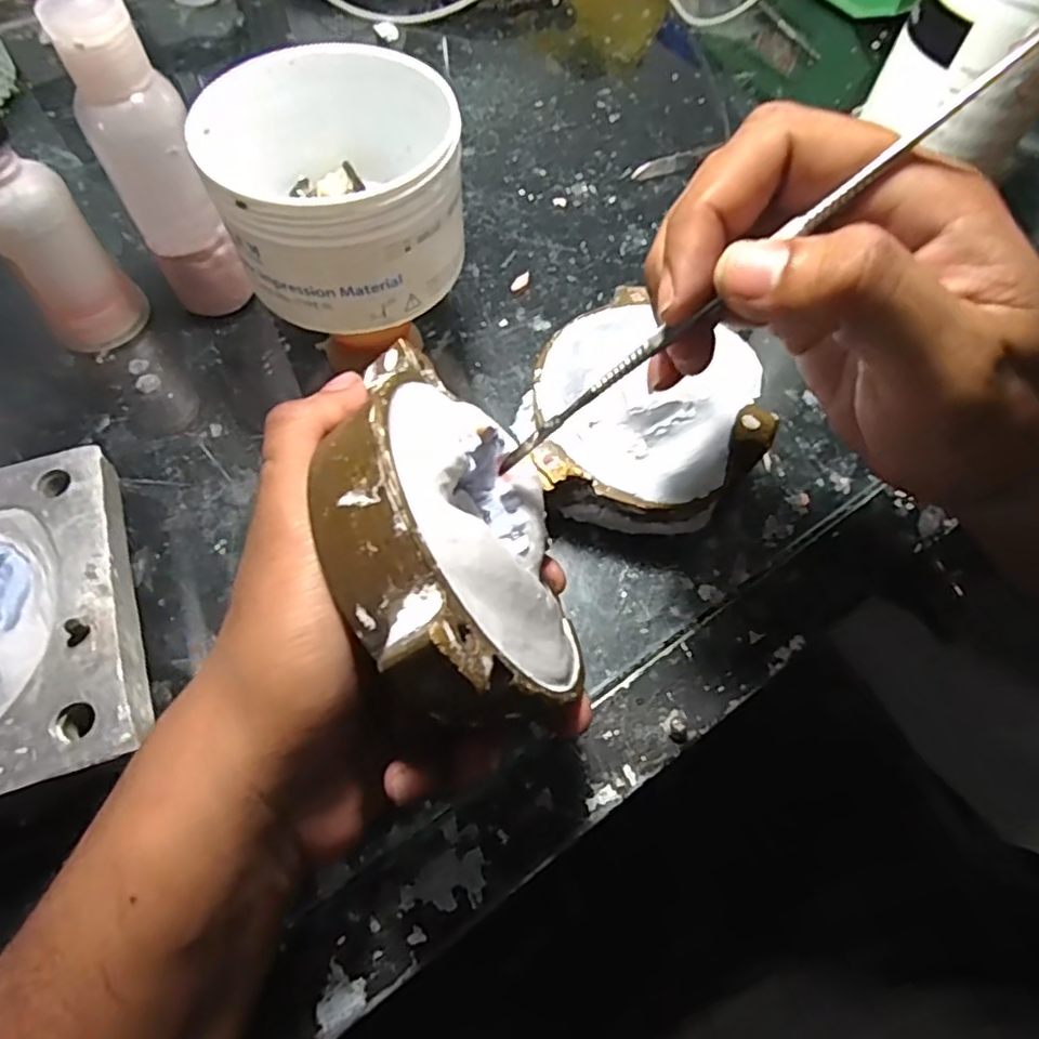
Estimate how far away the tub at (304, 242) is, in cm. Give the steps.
Opposite edges: (333, 42), (333, 336)
Real span ≈ 11.2 cm
Span in the image = 336 - 42 = 294 px
Focal length ≈ 660 px
Depth = focal length × real span / span in the image = 660 × 11.2 / 294 = 25.1 cm
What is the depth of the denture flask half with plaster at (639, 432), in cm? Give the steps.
Opposite edges: (512, 427), (778, 425)
Real span ≈ 11.6 cm
Span in the image = √((778 - 512)² + (427 - 425)²) = 266 px
Depth = focal length × real span / span in the image = 660 × 11.6 / 266 = 28.8 cm
